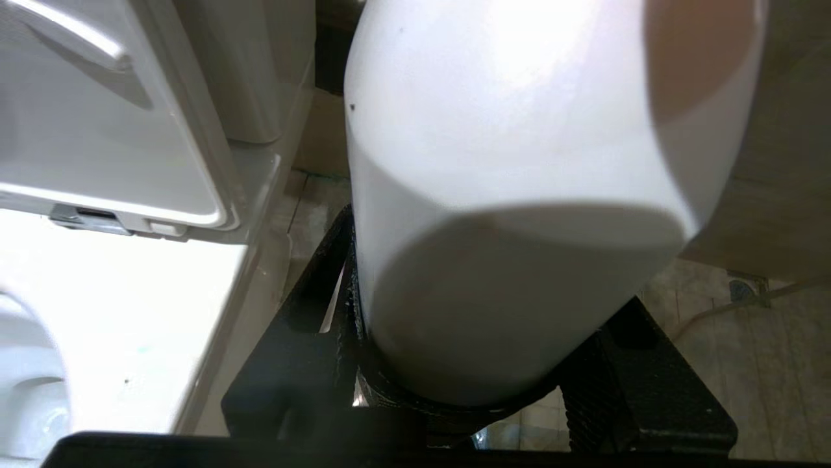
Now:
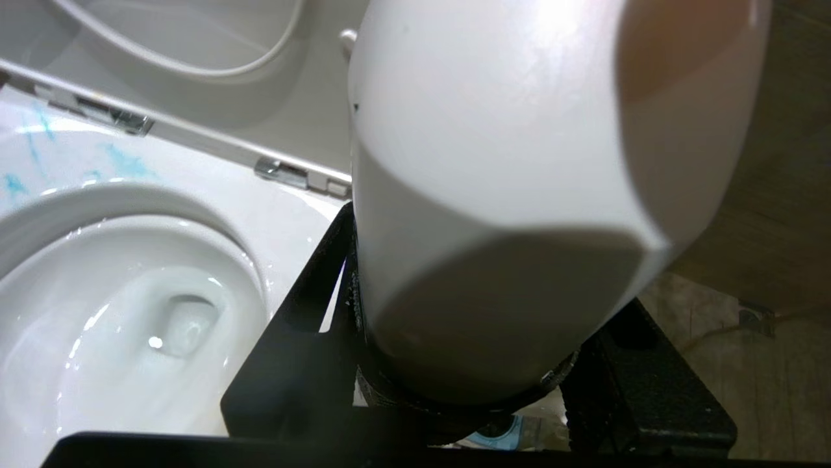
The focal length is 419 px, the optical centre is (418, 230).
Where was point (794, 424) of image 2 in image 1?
[805, 403]
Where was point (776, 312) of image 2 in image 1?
[769, 279]
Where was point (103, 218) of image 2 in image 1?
out of view
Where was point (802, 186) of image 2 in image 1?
[777, 139]
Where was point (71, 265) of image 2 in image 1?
out of view
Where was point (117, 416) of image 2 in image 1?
out of view
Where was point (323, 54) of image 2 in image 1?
[8, 45]
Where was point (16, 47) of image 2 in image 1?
out of view
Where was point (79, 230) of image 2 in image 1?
out of view
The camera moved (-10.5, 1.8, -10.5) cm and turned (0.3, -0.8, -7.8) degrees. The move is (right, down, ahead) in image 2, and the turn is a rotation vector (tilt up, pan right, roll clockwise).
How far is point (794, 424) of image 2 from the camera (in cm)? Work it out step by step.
Same point in image 1: (805, 403)
Lens distortion: small
Corrected for the turn = (805, 403) rotated by (-0.3, 0.8, 7.8) degrees = (789, 460)
Shift in y = 460 − 424 = 36 px
Pixels from centre = 460 − 230 = 230 px
Depth = (focal length × move down − pixels from centre × move ahead) / shift = (419 × 1.8 − 230 × (-10.5)) / 36 = (754.2 − (-2415)) / 36 = 3169.2 / 36 = 88.0 cm
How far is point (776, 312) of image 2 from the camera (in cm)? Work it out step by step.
Same point in image 1: (769, 279)
Lens distortion: small
Corrected for the turn = (769, 279) rotated by (-0.3, 0.8, 7.8) degrees = (769, 330)
Shift in y = 330 − 312 = 18 px
Pixels from centre = 330 − 230 = 100 px
Depth = (focal length × move down − pixels from centre × move ahead) / shift = (419 × 1.8 − 100 × (-10.5)) / 18 = (754.2 − (-1050)) / 18 = 1804.2 / 18 = 100.2 cm
